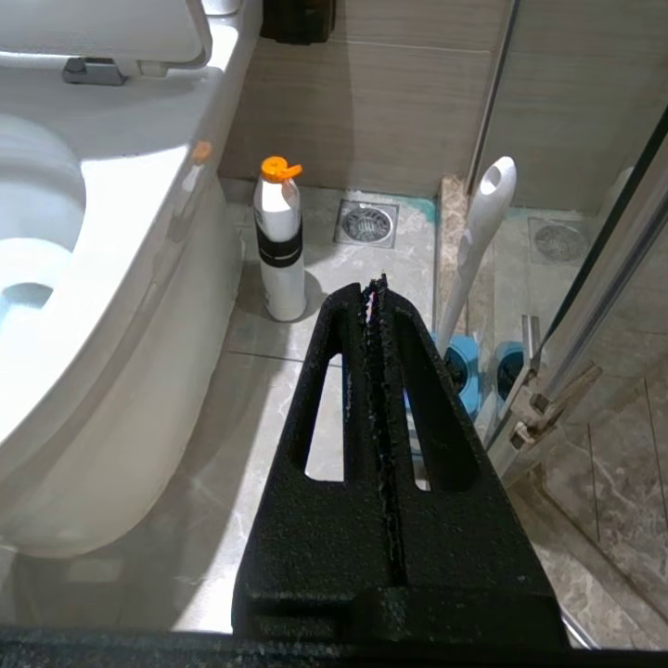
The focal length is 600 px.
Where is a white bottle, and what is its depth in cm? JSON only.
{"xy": [282, 241], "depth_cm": 73.4}
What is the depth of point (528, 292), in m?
0.47
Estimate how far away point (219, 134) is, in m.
0.54
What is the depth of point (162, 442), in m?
0.71
